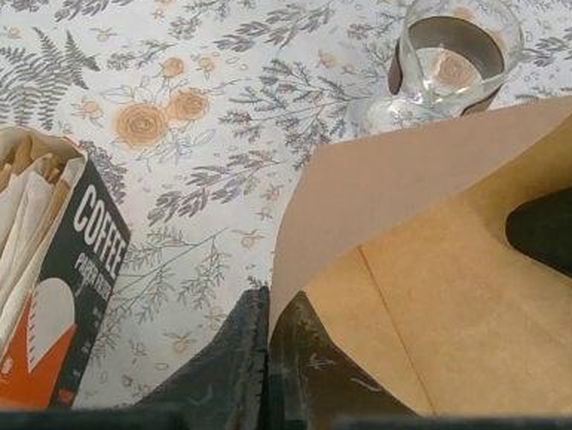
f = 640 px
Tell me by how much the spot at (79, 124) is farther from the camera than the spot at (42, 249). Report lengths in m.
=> 0.174 m
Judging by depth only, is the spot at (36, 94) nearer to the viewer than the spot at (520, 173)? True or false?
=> false
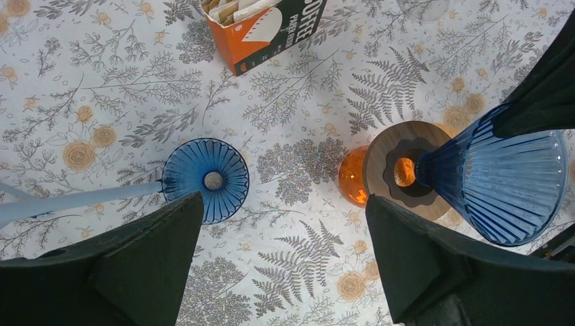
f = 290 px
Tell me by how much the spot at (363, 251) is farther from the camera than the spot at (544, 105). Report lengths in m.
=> 0.243 m
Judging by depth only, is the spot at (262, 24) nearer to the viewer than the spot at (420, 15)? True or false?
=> true
